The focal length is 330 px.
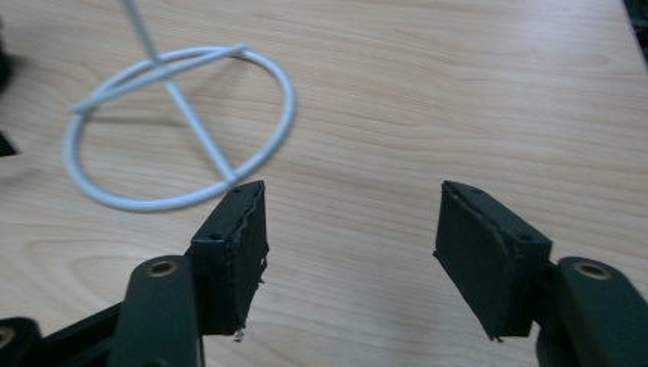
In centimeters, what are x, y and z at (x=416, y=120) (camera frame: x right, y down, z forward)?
(5.4, -3.7, 19.4)

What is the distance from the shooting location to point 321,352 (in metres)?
0.126

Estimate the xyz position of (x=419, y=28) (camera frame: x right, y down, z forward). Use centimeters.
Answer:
(7.2, -11.7, 24.9)

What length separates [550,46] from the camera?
0.229m

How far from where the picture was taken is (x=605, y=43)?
8.94 inches

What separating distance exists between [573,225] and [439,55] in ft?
0.449

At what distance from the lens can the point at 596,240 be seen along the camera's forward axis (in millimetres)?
146

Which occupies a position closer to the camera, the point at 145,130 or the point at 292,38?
the point at 145,130

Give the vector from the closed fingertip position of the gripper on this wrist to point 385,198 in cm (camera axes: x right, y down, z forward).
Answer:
(2.2, 0.1, 5.2)

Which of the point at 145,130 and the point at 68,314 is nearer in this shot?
the point at 68,314

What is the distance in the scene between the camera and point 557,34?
236mm

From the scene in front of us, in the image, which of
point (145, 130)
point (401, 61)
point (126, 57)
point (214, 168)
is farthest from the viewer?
point (126, 57)

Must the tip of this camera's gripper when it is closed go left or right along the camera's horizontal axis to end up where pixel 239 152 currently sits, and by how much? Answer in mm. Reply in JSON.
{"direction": "left", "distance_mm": 56}

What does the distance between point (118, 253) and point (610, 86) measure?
29.1 centimetres

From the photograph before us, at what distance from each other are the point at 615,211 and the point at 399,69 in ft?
0.462

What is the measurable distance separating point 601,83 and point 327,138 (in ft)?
0.573

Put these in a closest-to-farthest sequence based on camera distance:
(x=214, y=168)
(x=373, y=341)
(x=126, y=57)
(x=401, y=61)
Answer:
(x=373, y=341), (x=214, y=168), (x=401, y=61), (x=126, y=57)

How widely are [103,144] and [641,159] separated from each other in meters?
0.296

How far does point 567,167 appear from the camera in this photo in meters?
0.169

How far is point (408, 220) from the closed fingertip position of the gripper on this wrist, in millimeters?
55

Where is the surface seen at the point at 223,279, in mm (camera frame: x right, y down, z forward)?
(-21, 20, 69)

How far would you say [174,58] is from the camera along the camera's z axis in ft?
0.787

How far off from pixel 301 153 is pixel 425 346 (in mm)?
110

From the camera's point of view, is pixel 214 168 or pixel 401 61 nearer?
pixel 214 168

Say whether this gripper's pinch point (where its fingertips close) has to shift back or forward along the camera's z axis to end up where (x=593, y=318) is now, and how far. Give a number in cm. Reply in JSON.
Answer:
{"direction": "back", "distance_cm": 6.0}

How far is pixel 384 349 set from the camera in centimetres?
12.6

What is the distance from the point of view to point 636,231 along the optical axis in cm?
14.7
